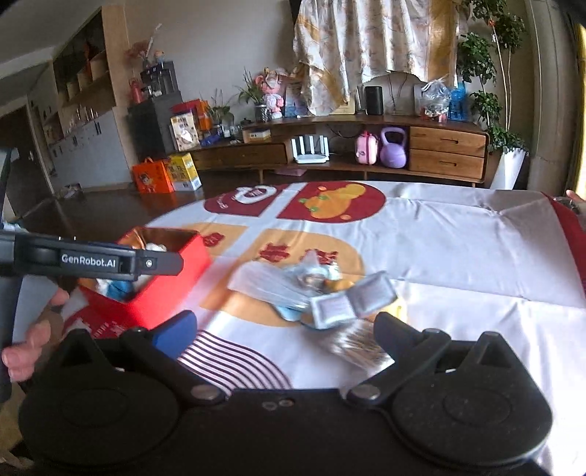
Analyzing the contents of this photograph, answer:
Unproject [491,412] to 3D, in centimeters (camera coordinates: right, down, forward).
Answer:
(4.5, 3.6, 3.9)

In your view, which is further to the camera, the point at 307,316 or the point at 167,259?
the point at 307,316

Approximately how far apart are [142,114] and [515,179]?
10.083 feet

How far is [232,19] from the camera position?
63.23 inches

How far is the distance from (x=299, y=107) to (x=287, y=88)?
0.185m

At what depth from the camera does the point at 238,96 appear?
202.9 centimetres

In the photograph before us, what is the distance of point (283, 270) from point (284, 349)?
125 mm

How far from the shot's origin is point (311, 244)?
0.474m

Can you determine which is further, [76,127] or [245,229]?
[76,127]

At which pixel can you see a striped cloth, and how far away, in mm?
[362,344], 260 mm

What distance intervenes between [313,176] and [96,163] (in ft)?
9.208

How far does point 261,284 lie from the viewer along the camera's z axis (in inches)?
13.87

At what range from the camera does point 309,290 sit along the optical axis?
33.8 centimetres

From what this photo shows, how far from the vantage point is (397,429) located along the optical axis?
0.043 m

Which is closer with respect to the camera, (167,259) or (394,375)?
(394,375)

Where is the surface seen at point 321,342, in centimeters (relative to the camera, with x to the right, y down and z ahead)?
(3.9, 10.5, 29.7)

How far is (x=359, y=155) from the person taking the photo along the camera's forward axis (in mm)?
1662

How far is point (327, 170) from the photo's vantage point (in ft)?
6.705
